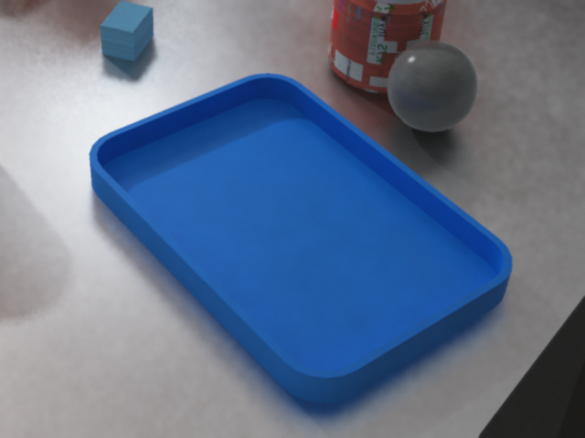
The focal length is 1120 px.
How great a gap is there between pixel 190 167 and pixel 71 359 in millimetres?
185

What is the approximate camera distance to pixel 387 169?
30.84 inches

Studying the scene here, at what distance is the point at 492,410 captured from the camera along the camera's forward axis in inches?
25.59

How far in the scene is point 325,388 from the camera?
25.09 inches

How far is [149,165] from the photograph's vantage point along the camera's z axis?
0.787 m

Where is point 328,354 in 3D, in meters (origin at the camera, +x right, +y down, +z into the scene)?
(0.022, 0.081, 0.670)

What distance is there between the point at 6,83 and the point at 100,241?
19.1cm

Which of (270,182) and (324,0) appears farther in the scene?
(324,0)

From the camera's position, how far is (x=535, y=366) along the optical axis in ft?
2.176

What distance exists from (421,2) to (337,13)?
0.217ft

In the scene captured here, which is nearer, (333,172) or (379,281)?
(379,281)

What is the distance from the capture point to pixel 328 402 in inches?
25.46

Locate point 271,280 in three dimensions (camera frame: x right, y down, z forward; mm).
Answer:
(-13, 39, 712)

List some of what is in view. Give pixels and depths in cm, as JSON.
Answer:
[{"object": "tray", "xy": [300, 233], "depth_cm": 74.6}]

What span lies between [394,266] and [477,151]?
145 millimetres

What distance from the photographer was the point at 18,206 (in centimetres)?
75.3

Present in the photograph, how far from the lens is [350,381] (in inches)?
25.24

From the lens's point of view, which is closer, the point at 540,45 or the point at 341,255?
the point at 341,255
